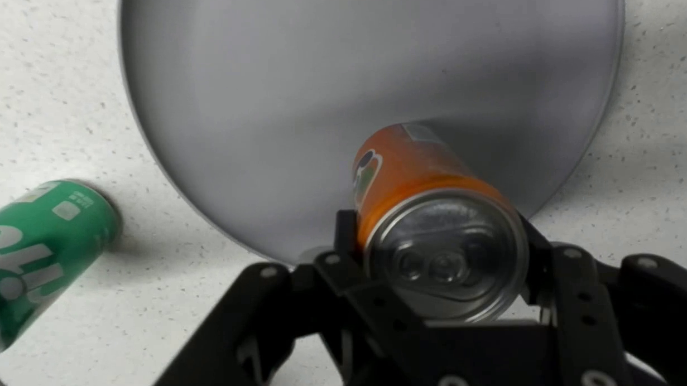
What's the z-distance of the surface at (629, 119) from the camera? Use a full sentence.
In this image, the depth of the surface at (629, 119) is roughly 24.3 centimetres.
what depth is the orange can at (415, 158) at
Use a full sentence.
The distance from the camera to the orange can at (415, 158) is 16.0 centimetres.
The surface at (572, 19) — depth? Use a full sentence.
The distance from the camera to the surface at (572, 19) comes out to 21.4 centimetres.
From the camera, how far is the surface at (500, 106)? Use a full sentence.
The distance from the camera to the surface at (500, 106) is 23.7 centimetres.
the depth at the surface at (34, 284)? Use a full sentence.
The camera sees the surface at (34, 284) at a depth of 20.7 centimetres.
